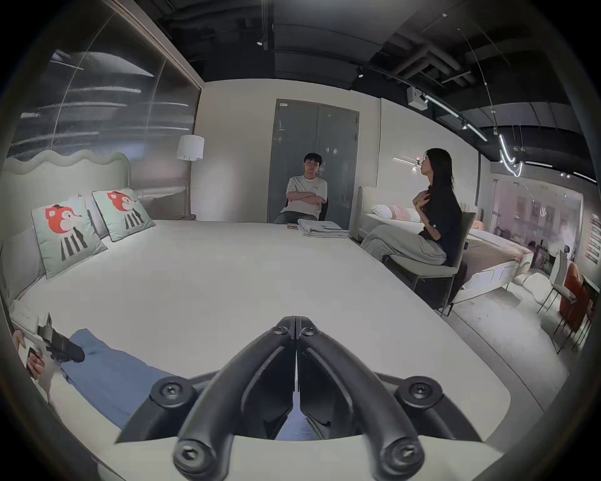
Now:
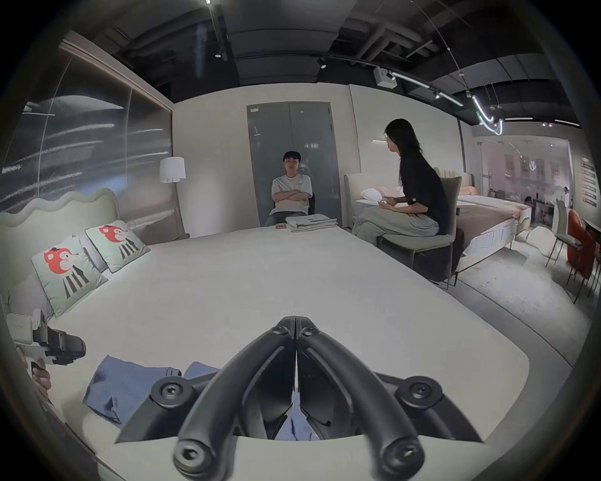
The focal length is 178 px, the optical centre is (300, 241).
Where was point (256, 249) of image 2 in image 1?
[267, 247]
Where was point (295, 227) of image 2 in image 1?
[308, 231]
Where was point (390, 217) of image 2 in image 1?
[402, 239]
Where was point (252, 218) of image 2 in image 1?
[260, 211]
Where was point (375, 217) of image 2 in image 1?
[387, 236]
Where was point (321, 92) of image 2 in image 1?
[352, 100]
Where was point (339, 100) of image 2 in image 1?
[368, 111]
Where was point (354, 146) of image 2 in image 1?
[374, 159]
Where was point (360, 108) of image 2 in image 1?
[386, 124]
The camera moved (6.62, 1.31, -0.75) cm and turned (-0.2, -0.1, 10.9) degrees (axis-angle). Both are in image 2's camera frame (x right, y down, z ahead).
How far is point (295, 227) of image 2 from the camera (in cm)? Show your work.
In image 1: (308, 231)
Lens distortion: small
Without the rotation = (308, 231) rotated by (0.2, 0.1, -10.9) degrees = (306, 229)
Parallax in x = 306 − 295 = 11 px
Pixels from centre = 306 − 300 = 6 px
Depth = (focal length × move right − pixels from centre × move ahead) / parallax = (178 × 6.62 − 6 × (-0.75)) / 11 = (1178.36 − (-4.5)) / 11 = 1182.86 / 11 = 107.5 cm
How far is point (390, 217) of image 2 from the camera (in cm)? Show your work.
In image 1: (402, 239)
Lens distortion: too large to triangulate
Depth by eye ≈ 107.3 cm
